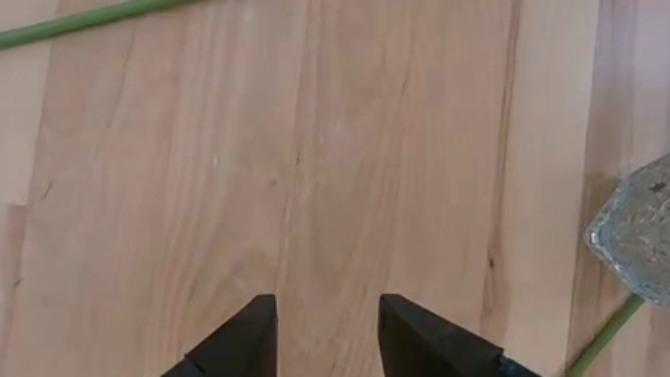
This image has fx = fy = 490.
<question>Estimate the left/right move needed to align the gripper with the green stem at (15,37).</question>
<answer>Left by 10.6 cm</answer>
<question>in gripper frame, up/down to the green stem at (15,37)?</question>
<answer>Up by 6.4 cm</answer>
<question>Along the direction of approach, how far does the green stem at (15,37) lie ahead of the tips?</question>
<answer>9.1 cm</answer>
